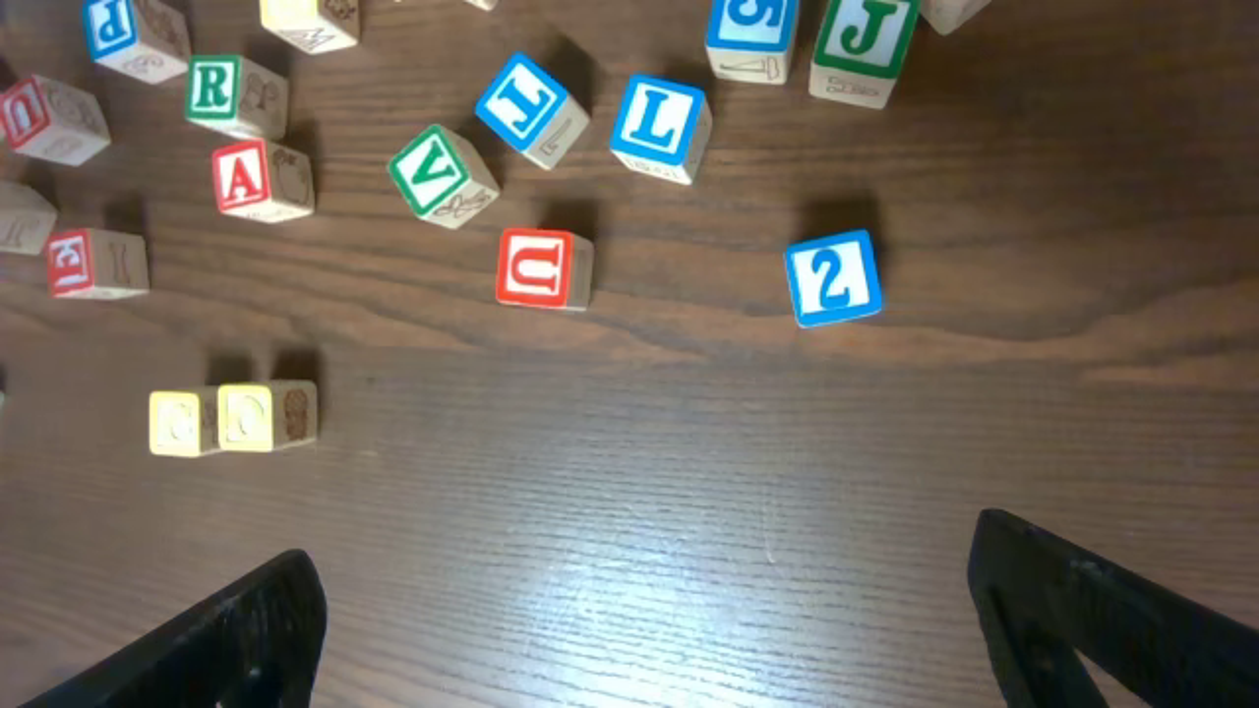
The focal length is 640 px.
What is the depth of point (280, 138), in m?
0.316
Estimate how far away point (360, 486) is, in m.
0.310
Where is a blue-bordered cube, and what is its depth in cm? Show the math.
Position in the image: (833, 268)
Edges: (789, 288), (876, 271)
Apparent span = sqrt((876 - 789)**2 + (288 - 271)**2) = 89 px
Physical span ~ 3.0 cm
Depth = focal length * physical span / apparent span = 640 * 3.0 / 89 = 21.6 cm
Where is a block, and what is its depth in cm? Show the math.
Position in the image: (532, 111)
Edges: (494, 81), (571, 143)
Apparent span = sqrt((571 - 494)**2 + (143 - 81)**2) = 99 px
Physical span ~ 3.9 cm
Depth = focal length * physical span / apparent span = 640 * 3.9 / 99 = 25.2 cm
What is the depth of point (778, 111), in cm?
25.8
